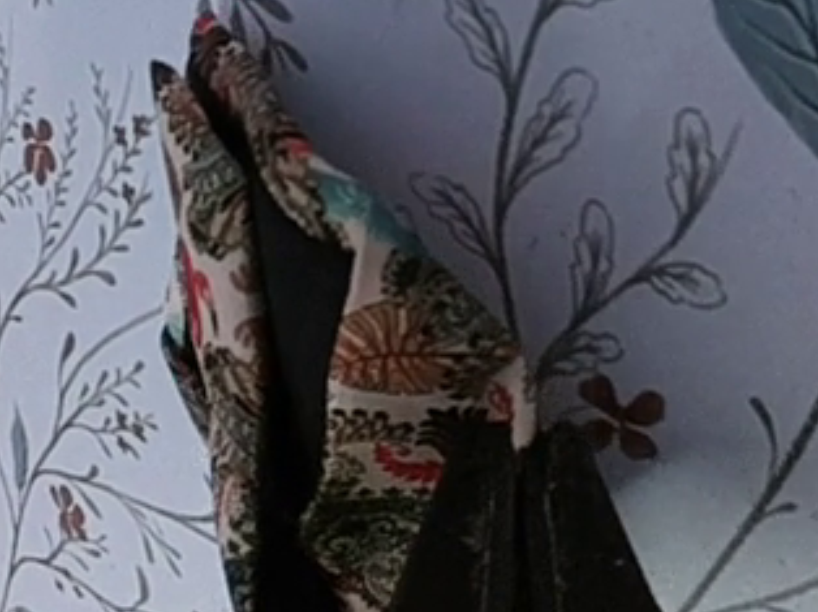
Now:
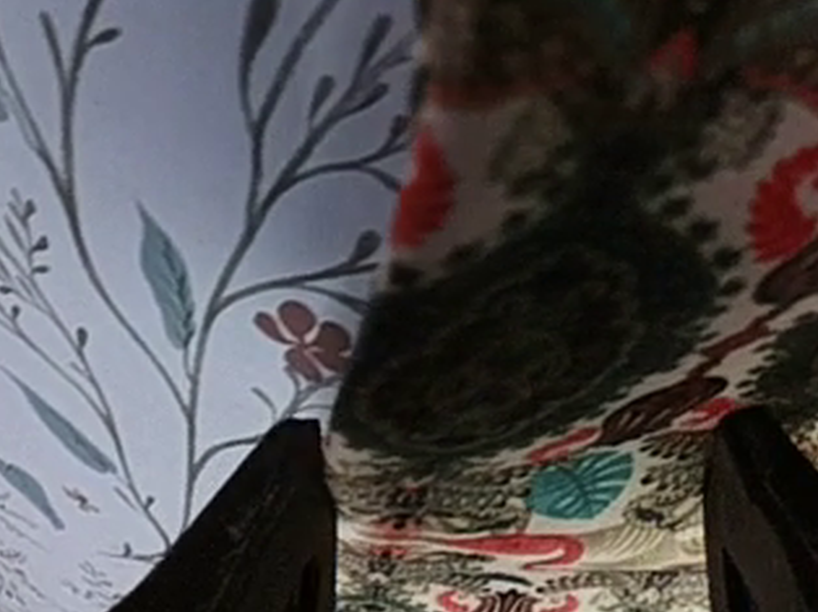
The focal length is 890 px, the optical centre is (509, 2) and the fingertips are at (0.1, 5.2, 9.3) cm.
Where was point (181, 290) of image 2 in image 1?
[24, 456]
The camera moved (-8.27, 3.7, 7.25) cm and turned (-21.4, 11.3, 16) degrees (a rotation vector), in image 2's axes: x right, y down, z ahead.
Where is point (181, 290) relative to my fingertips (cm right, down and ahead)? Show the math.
In image 1: (24, 456)
Lens distortion: too large to triangulate
Estimated depth ≈ 11.5 cm
Right of the camera ≈ -4.6 cm
Down from the camera ≈ 4.1 cm
Offset = (right, down, depth) - fingertips = (-4.6, 4.1, 11.5) - (0.1, 5.2, 9.3) = (-4.7, -1.1, 2.2) cm
If I closed now, would that point be between the fingertips? no
